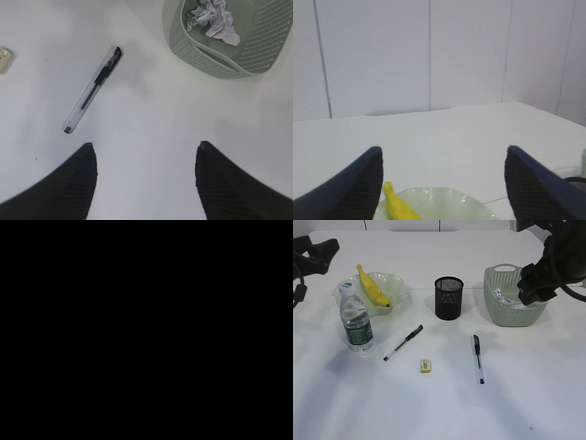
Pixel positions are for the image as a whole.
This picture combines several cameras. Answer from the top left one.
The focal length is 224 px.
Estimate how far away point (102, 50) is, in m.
0.352
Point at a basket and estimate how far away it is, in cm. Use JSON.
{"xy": [215, 63], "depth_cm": 31.0}
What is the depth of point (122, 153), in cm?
34.0
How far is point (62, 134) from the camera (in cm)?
32.5
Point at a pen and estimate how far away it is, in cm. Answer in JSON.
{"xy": [92, 89], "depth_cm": 33.9}
